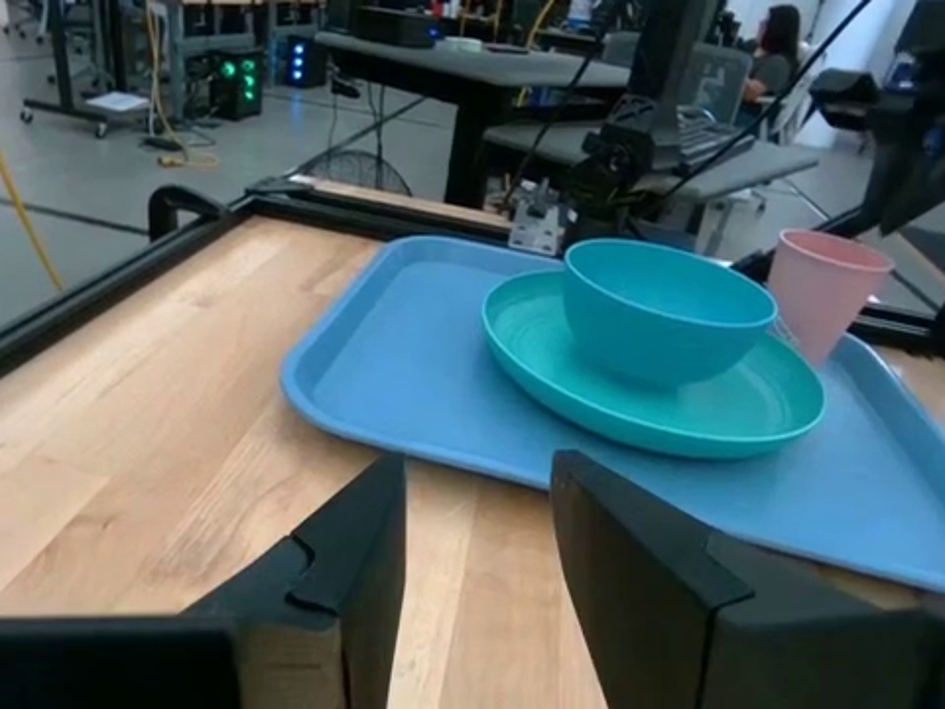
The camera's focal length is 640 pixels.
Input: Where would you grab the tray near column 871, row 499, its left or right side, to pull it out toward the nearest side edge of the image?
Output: Right.
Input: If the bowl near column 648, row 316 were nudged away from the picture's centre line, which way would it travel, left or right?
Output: Right.
